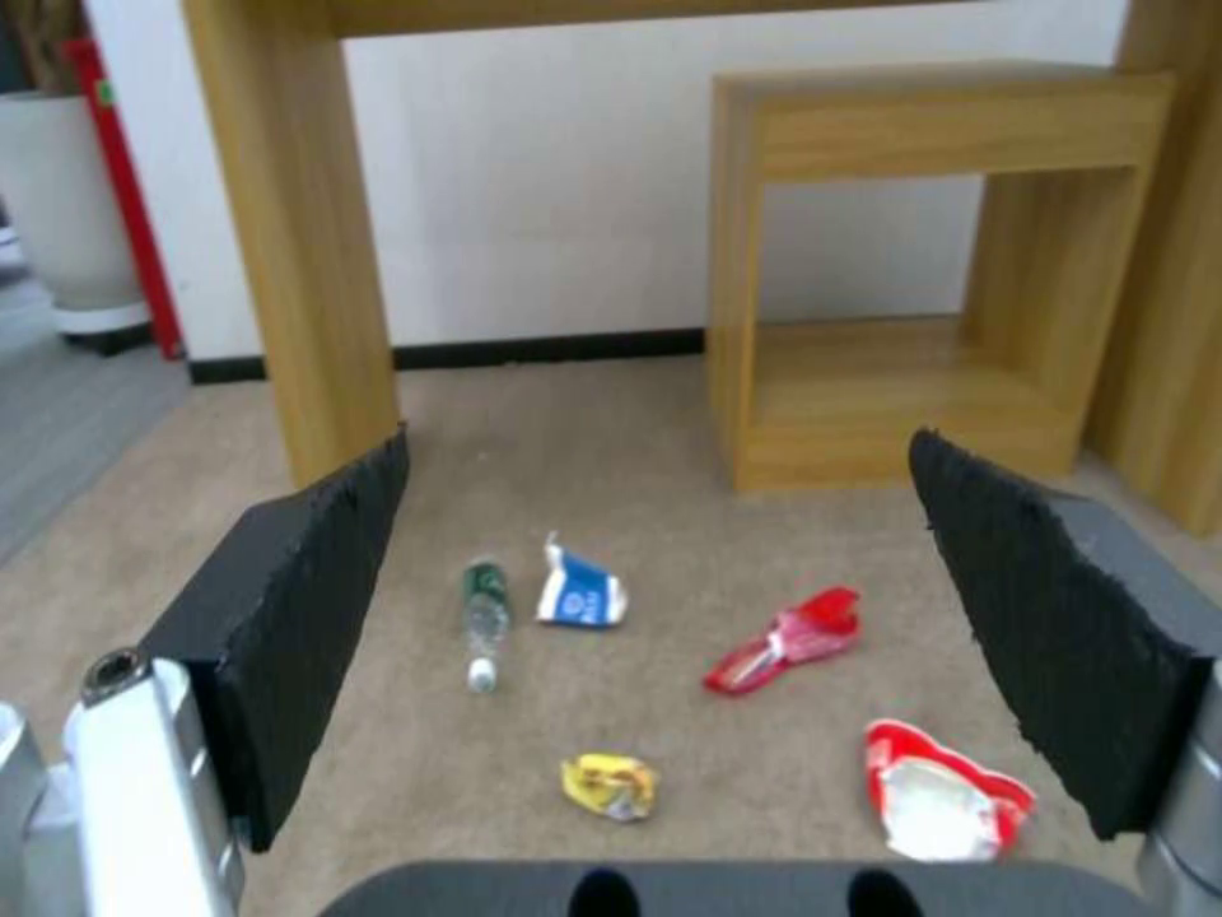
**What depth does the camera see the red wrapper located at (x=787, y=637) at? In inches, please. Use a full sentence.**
The red wrapper located at (x=787, y=637) is at a depth of 30.3 inches.

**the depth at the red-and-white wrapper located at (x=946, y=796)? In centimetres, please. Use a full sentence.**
From the lens, the red-and-white wrapper located at (x=946, y=796) is about 58.5 centimetres away.

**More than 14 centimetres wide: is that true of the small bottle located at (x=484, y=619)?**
no

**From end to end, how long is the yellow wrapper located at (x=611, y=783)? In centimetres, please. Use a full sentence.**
Based on the photo, the length of the yellow wrapper located at (x=611, y=783) is estimated at 10.1 centimetres.

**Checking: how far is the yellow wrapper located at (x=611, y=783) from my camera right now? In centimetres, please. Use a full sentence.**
Looking through the camera, the yellow wrapper located at (x=611, y=783) is about 64.2 centimetres away.

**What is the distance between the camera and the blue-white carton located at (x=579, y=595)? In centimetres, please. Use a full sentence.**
The distance from the camera to the blue-white carton located at (x=579, y=595) is 83.6 centimetres.

